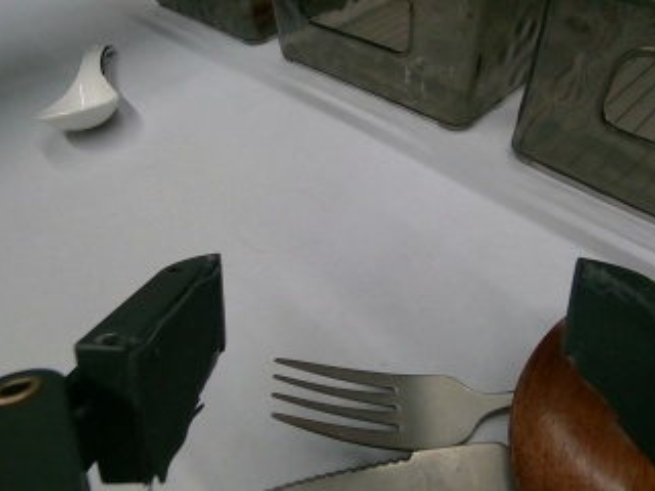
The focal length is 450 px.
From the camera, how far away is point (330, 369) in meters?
0.146

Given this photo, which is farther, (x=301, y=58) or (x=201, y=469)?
(x=301, y=58)

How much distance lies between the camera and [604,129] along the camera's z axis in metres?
0.167

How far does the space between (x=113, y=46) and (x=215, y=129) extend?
0.550 ft

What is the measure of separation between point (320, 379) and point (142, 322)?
0.302 ft

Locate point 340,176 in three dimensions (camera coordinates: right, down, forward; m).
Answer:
(0.007, -0.033, 0.214)

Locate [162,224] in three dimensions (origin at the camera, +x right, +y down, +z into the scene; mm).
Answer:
(-75, -10, 206)

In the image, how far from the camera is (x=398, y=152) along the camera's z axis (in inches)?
8.72

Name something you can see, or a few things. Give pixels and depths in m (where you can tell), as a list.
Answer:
- wooden spoon [561, 434]: 0.106 m
- knife blade [408, 477]
- metal fork [426, 410]: 0.133 m

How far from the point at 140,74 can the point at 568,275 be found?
295 mm

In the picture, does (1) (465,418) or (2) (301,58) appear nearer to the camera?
(1) (465,418)

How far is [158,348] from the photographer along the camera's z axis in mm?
64

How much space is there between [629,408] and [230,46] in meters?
0.331

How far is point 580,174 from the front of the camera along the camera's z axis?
18.6 centimetres

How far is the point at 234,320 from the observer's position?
0.166m

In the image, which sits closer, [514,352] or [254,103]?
[514,352]

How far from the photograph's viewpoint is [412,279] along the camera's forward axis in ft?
0.554

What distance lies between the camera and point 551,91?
0.175 meters
